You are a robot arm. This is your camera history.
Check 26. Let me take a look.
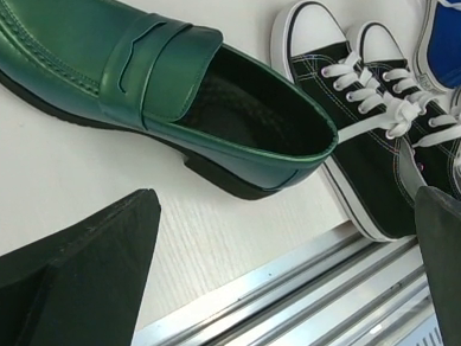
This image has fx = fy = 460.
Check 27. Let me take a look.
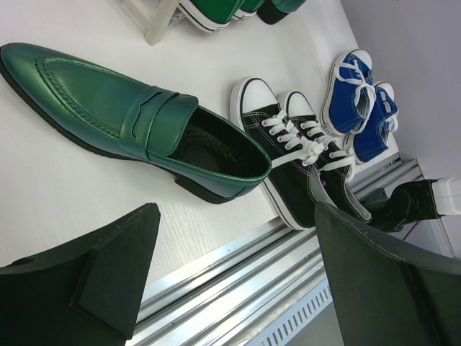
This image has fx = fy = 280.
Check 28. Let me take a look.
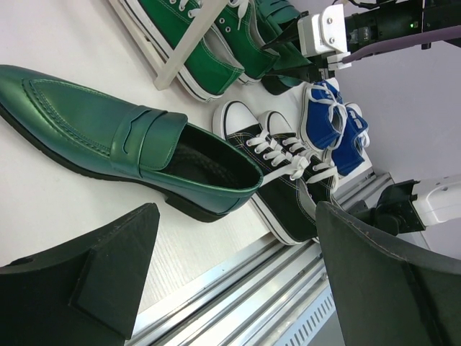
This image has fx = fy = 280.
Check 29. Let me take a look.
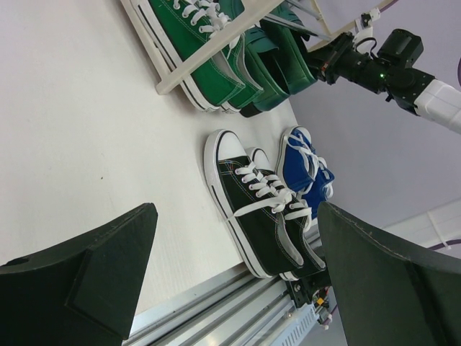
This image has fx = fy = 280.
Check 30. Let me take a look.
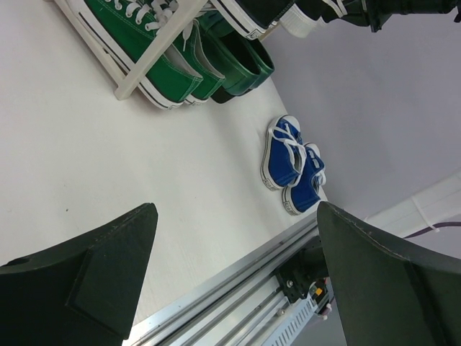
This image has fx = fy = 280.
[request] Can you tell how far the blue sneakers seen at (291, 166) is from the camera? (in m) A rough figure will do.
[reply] 0.58 metres.
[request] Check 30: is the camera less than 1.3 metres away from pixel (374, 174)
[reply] Yes.
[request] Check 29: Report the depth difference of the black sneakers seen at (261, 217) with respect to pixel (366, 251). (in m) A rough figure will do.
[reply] That's about 0.34 metres.
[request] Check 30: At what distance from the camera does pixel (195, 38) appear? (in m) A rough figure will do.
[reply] About 0.46 metres.
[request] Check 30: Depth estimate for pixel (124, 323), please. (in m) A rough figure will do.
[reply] Estimated at 0.11 metres.
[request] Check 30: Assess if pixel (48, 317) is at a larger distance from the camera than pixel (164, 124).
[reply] No.
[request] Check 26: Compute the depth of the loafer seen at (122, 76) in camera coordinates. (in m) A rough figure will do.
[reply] Roughly 0.30 metres.
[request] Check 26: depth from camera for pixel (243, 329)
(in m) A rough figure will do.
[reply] Roughly 0.39 metres.
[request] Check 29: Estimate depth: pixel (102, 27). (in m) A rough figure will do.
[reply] Estimated at 0.39 metres.
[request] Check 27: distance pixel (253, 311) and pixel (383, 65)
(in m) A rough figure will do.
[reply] Roughly 0.69 metres in a straight line.
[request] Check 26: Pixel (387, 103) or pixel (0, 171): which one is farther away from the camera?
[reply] The farther one is pixel (387, 103).
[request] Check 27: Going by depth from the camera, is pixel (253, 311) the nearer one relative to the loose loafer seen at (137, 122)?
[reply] No.
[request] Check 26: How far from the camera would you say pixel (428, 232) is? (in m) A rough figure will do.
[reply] Close to 0.13 metres.
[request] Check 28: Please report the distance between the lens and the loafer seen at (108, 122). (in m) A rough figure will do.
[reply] Maybe 0.29 metres.
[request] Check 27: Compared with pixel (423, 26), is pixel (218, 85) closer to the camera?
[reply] Yes.
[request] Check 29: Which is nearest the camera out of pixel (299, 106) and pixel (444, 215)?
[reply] That's pixel (444, 215).
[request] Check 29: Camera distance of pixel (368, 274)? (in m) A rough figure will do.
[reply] Roughly 0.09 metres.
